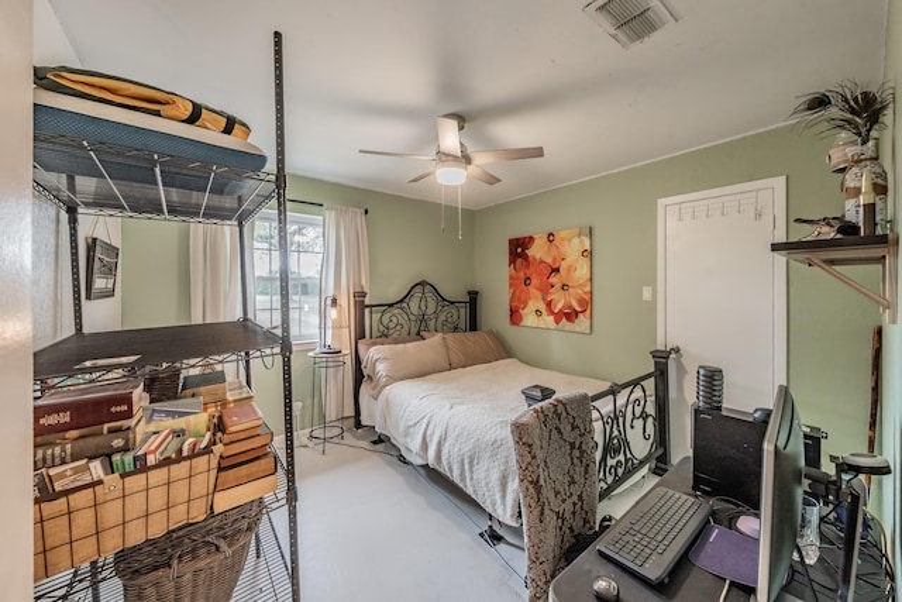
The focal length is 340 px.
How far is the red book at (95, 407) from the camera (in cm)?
79.9
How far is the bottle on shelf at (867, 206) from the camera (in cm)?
95.4
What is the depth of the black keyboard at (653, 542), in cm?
95.5
